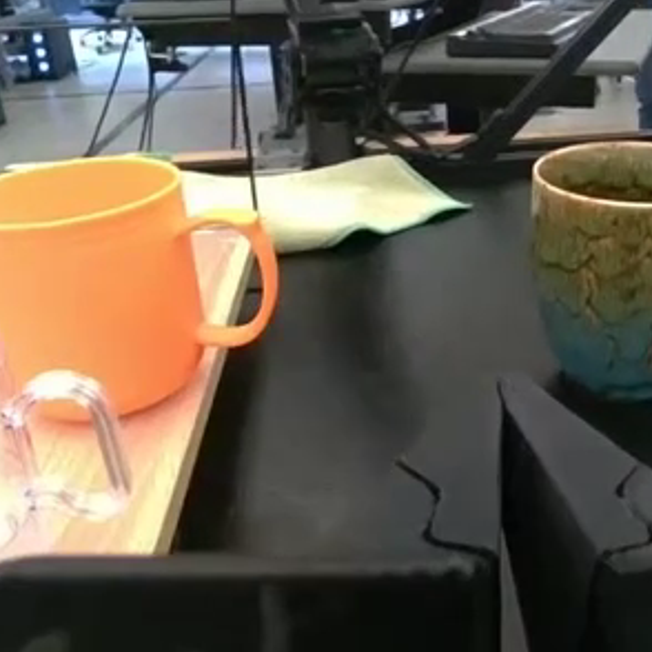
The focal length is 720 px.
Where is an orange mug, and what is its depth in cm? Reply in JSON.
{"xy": [67, 231], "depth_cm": 24.5}
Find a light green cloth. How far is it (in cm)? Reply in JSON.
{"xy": [360, 194], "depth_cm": 59.5}
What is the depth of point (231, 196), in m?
0.563
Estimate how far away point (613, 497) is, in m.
0.067
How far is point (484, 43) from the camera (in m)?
0.882
